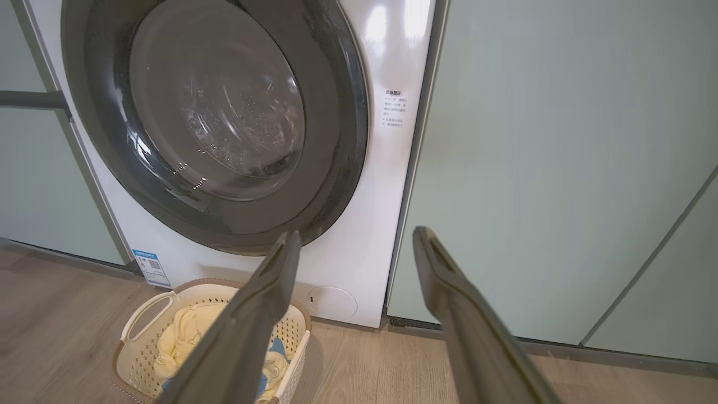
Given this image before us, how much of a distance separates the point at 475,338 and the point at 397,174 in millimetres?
352

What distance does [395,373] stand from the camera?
561 mm

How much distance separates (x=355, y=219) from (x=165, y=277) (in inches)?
18.45

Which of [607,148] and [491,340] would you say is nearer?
[491,340]

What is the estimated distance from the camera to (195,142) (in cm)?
43.0

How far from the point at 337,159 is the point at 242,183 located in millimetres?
169

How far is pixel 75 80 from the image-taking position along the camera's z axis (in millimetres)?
368

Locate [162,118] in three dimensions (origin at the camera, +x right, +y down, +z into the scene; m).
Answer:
(-0.301, -0.129, 0.417)

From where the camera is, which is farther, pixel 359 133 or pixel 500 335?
pixel 359 133

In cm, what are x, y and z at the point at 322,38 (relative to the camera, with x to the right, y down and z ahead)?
(-4.1, -19.0, 31.6)

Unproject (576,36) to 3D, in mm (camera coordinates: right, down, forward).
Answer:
(259, -196, 311)

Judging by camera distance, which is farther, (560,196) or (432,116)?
(560,196)

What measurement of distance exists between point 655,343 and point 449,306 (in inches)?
37.76

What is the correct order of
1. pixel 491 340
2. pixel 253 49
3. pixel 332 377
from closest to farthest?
pixel 491 340
pixel 253 49
pixel 332 377

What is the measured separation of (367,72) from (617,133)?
1.175 feet

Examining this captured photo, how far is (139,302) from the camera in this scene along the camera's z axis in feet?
2.102

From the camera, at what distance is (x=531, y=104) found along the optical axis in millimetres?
352

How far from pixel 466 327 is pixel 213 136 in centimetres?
44.9

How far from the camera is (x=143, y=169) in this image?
444 millimetres

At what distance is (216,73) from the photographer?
1.200 ft

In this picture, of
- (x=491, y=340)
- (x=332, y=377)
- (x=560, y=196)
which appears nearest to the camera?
(x=491, y=340)

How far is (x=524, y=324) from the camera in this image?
589mm

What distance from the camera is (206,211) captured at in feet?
1.516
